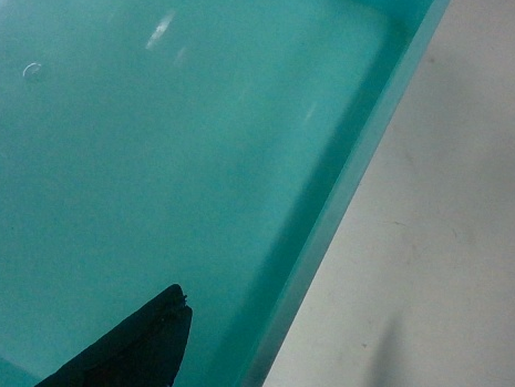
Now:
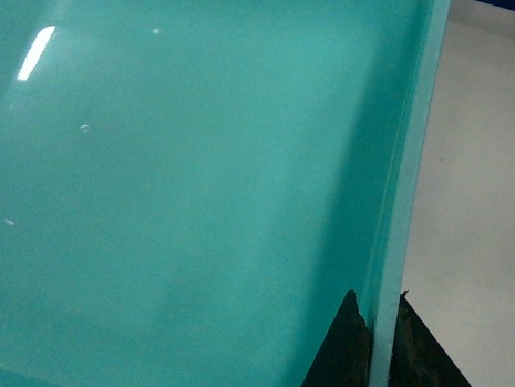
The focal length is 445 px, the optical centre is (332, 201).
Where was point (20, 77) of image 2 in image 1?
out of view
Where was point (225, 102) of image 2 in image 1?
out of view
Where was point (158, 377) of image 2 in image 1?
out of view
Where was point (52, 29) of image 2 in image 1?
out of view
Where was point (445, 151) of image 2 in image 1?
[439, 49]
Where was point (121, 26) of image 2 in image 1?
out of view
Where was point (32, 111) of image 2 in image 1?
out of view
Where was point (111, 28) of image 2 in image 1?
out of view
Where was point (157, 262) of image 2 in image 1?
out of view
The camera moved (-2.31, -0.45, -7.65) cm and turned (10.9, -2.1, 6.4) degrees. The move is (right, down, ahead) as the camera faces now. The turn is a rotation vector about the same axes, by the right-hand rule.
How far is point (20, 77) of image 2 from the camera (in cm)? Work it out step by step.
In image 1: out of view, so can't triangulate
Depth by eye ≈ 22.9 cm
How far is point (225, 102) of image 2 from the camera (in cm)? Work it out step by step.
In image 1: out of view, so can't triangulate
Depth by eye ≈ 20.4 cm
